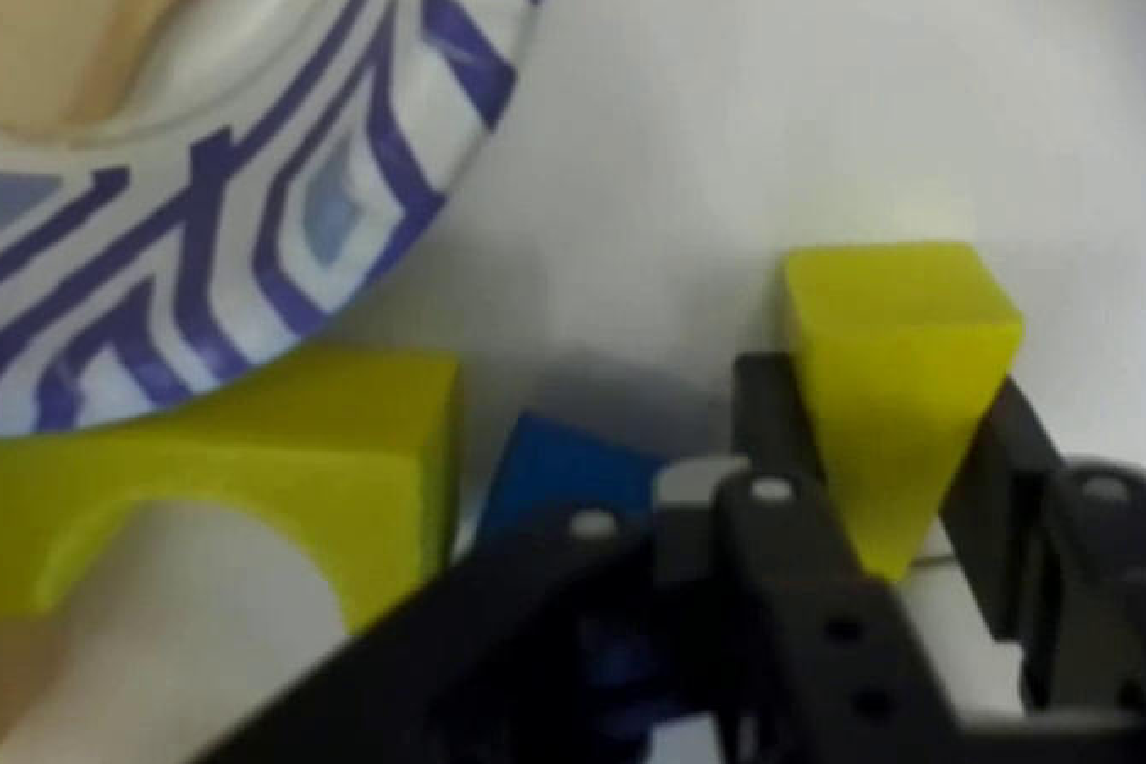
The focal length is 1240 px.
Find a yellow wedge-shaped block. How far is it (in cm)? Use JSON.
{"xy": [908, 327], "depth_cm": 14.8}
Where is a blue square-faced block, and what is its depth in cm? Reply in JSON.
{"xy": [562, 471], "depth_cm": 16.7}
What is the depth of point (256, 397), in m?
0.156
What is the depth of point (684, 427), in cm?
18.4
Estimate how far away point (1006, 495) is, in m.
0.136
